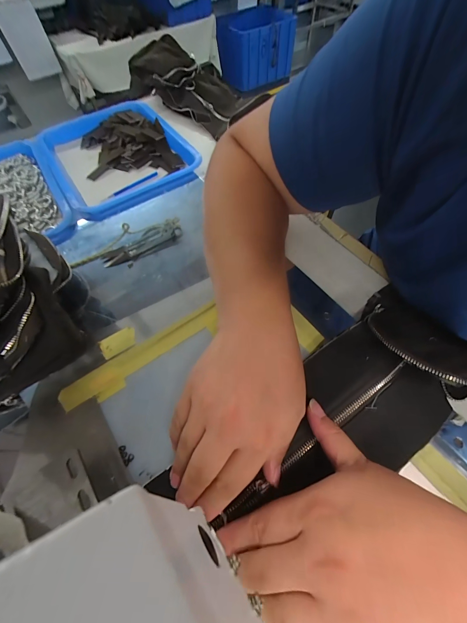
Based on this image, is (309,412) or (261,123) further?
(261,123)

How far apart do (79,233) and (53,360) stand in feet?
0.66

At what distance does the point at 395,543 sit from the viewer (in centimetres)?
15.0

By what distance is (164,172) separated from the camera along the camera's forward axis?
1.513 feet

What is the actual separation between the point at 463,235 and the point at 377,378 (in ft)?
0.46

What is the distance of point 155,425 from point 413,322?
28.4cm

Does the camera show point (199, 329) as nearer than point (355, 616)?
No

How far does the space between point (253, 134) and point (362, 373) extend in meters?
0.29

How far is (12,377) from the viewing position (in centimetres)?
24.1

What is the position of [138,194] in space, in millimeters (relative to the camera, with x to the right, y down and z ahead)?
(-150, -186, 412)

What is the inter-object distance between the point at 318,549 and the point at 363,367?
0.15 m

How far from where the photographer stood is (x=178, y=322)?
29.7cm

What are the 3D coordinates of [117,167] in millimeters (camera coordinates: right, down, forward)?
(-210, -260, 467)

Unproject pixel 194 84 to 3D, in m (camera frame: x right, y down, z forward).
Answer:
(-0.087, -0.502, 0.574)

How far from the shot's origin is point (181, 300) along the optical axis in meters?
0.31

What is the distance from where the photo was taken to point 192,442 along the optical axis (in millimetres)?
195

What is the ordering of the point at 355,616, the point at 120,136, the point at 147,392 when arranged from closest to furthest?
the point at 355,616, the point at 147,392, the point at 120,136

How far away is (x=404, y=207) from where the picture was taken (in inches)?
8.65

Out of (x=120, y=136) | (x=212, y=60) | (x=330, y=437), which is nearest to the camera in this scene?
(x=330, y=437)

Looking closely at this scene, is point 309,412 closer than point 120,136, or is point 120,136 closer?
point 309,412

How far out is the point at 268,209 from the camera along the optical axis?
11.06 inches

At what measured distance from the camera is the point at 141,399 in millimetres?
261

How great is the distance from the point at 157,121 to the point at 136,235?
0.30m
